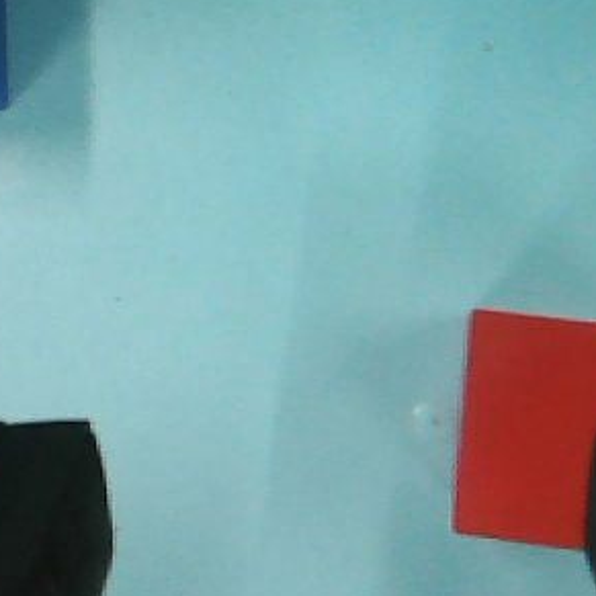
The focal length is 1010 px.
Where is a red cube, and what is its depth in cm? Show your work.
Position in the image: (560, 408)
Edge pixels: (562, 547), (587, 321)
Size in the image = √((587 − 562)² + (547 − 321)²) = 227 px
Real size ≈ 3.6 cm
Distance from the camera = focal length × real size / size in the image = 1010 × 3.6 / 227 = 16.0 cm
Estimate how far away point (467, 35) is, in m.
0.202
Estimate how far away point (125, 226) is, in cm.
20.3
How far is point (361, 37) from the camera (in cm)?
20.4
